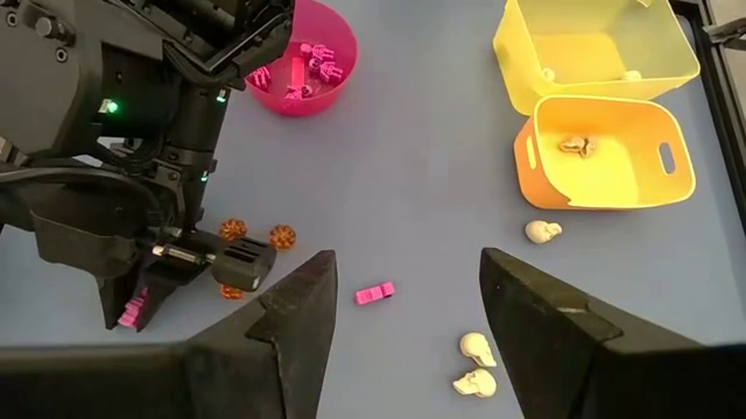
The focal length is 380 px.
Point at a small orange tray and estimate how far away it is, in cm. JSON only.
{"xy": [606, 151], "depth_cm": 41.2}
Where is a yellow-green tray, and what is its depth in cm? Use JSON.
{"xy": [589, 47], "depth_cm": 46.2}
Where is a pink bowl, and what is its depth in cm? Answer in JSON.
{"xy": [301, 61], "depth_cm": 38.8}
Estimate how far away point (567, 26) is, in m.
0.452
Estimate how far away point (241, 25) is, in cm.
20.0
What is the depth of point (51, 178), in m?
0.179
